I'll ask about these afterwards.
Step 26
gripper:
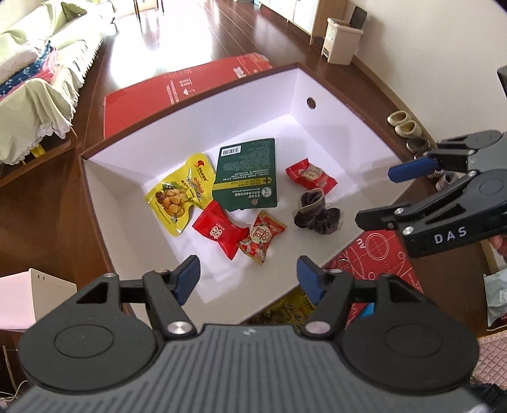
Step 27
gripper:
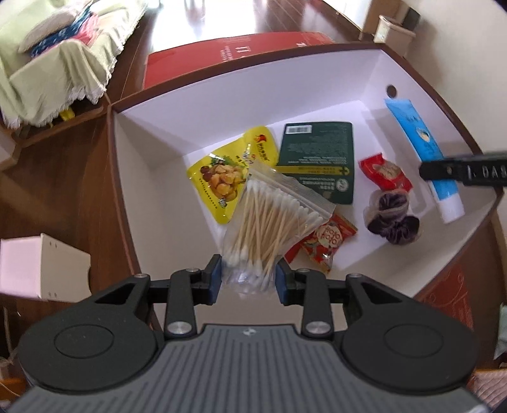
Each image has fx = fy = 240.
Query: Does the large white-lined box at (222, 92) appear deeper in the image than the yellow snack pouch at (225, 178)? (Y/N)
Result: N.
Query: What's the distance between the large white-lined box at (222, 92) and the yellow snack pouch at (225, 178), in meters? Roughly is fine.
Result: 0.09
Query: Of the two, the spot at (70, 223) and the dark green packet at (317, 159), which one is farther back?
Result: spot at (70, 223)
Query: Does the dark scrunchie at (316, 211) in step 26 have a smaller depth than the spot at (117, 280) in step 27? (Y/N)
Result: Y.
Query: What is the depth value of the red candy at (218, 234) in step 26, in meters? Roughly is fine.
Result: 0.29
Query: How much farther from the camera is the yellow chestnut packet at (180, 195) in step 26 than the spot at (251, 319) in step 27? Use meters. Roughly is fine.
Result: 0.10
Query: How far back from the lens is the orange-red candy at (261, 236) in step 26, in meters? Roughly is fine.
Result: 0.28
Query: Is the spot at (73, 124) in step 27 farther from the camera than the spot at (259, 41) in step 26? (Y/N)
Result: N.
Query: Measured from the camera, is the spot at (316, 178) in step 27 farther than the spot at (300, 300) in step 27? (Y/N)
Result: Y.
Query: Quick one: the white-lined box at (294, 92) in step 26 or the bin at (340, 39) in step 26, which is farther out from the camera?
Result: bin
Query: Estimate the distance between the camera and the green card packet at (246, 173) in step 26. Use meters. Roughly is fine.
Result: 0.32
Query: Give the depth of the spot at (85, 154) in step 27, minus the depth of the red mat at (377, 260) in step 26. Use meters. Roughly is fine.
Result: 0.75
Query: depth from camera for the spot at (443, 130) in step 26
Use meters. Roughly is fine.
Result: 1.16
